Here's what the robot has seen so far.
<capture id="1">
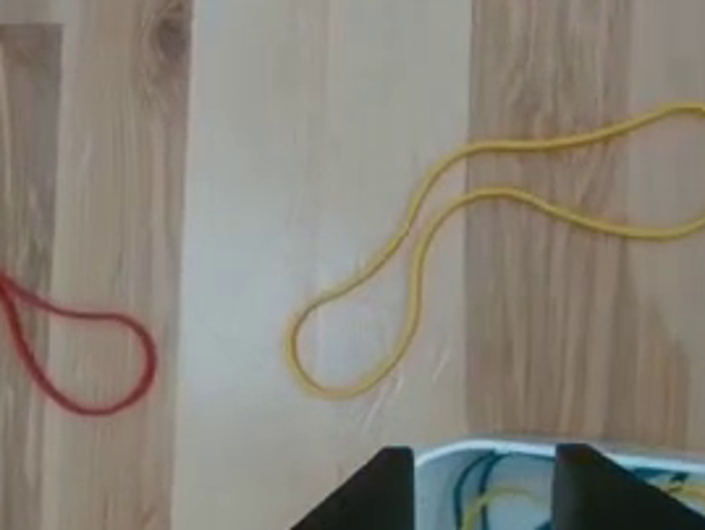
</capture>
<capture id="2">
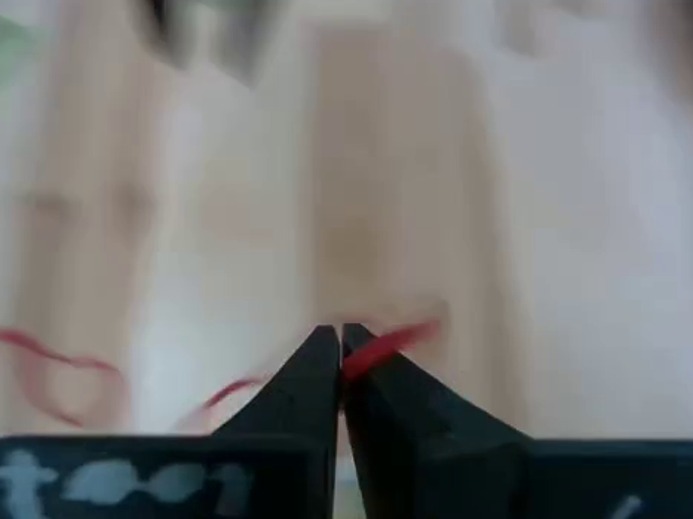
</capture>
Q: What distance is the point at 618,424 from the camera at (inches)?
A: 9.6 in from the camera.
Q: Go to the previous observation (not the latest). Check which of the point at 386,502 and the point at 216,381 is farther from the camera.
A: The point at 216,381, I'd say.
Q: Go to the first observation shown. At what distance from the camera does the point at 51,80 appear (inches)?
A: The point at 51,80 sits about 11.2 in away.
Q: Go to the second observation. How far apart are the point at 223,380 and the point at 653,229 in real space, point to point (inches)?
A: Roughly 9.5 in in a straight line.
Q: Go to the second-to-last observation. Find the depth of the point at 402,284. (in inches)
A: Roughly 10.0 in from the viewpoint.
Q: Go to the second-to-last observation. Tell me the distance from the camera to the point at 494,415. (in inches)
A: Estimated at 9.7 in.
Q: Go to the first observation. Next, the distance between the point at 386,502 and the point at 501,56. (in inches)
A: Somewhere around 7.6 in.
